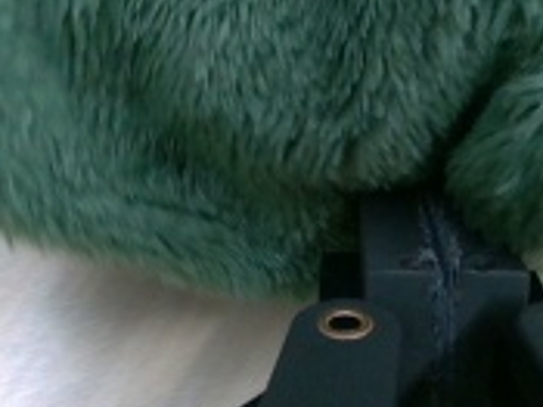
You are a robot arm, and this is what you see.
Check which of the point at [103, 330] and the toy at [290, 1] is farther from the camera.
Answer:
point at [103, 330]
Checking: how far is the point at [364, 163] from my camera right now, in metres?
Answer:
0.080
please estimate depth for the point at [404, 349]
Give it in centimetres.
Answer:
7.6
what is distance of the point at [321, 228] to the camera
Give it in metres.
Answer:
0.089
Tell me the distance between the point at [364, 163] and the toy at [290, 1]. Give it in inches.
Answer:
0.9
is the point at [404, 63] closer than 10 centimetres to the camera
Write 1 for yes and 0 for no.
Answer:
1
